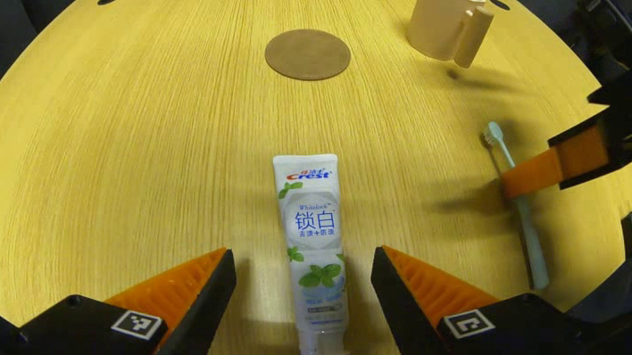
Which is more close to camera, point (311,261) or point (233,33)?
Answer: point (311,261)
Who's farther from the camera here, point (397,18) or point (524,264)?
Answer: point (397,18)
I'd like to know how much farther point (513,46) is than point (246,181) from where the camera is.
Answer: 11.6 centimeters
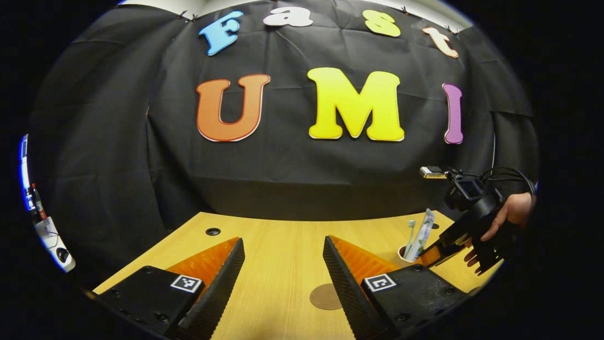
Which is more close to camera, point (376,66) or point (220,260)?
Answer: point (220,260)
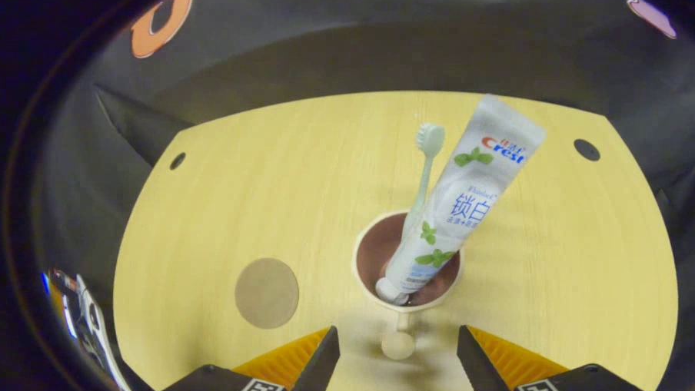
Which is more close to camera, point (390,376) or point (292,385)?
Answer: point (292,385)
